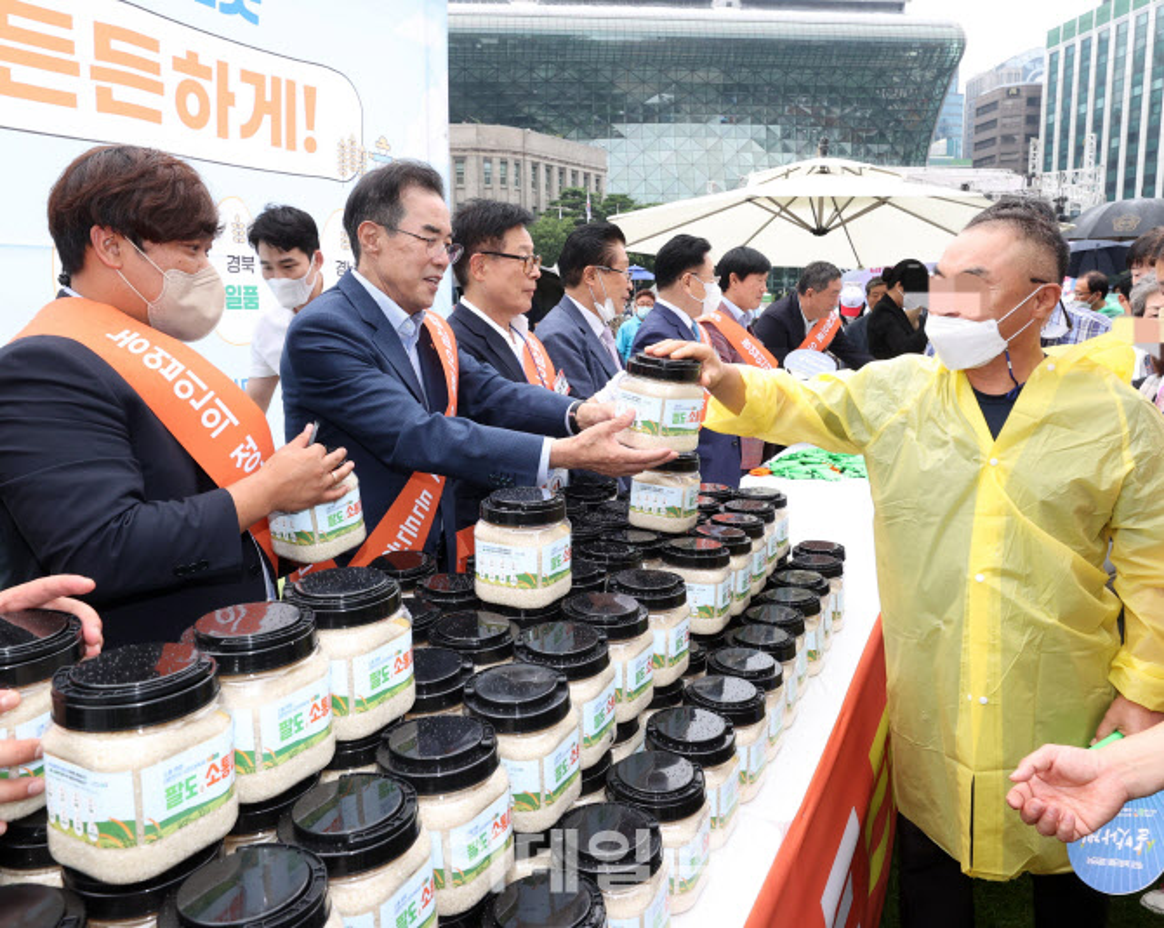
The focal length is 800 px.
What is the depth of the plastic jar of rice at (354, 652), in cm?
114.1
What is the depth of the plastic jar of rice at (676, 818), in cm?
128.4
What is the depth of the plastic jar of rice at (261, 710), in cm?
98.1
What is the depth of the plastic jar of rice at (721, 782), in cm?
144.0
